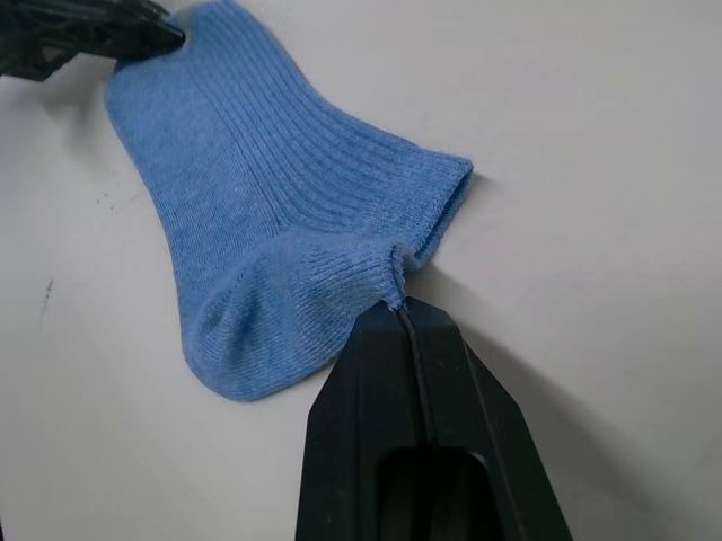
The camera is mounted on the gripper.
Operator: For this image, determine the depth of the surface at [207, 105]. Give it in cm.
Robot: 18.5 centimeters or so.
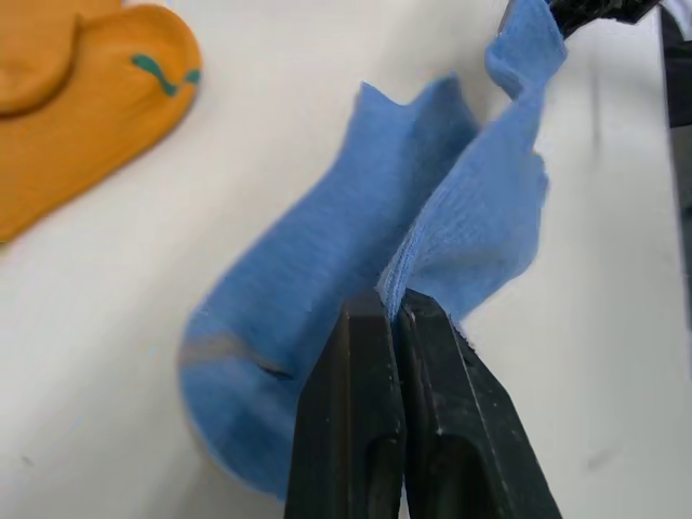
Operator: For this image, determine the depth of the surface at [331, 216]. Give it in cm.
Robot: 17.2 centimeters or so.
